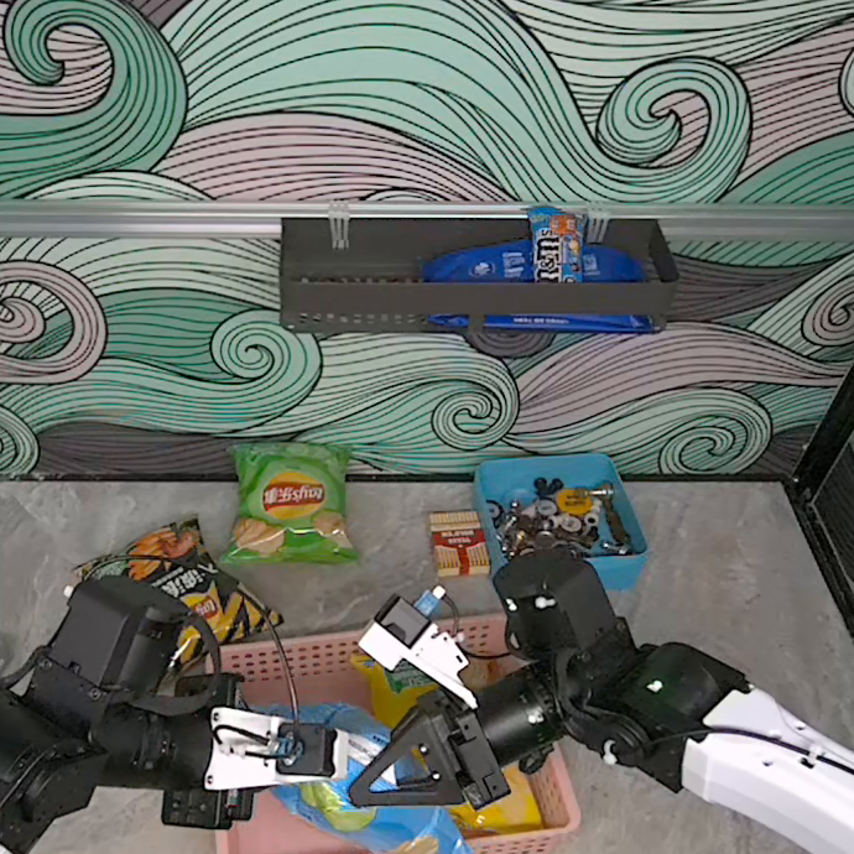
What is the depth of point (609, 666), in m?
0.600
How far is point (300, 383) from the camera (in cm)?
116.7
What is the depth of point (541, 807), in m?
0.910
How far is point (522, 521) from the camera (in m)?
1.152
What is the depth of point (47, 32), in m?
0.849
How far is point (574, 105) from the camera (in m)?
0.898
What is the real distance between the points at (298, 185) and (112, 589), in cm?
61.7
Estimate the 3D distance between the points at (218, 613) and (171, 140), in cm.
50.3
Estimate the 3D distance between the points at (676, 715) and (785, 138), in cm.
69.6
